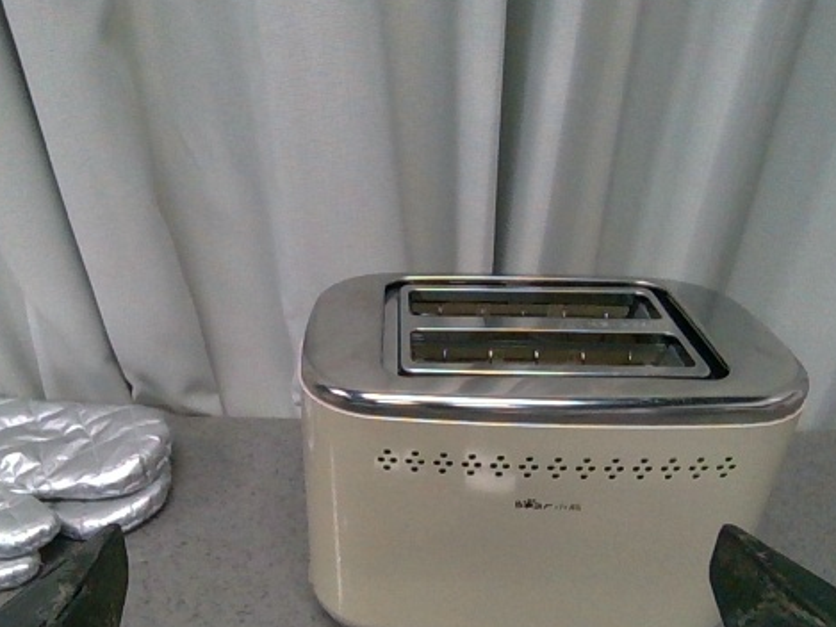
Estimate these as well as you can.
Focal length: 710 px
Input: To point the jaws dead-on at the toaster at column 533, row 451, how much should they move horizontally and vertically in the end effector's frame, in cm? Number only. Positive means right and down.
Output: 7.9, 12.3
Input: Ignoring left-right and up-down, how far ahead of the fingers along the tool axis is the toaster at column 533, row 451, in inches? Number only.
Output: 7.7
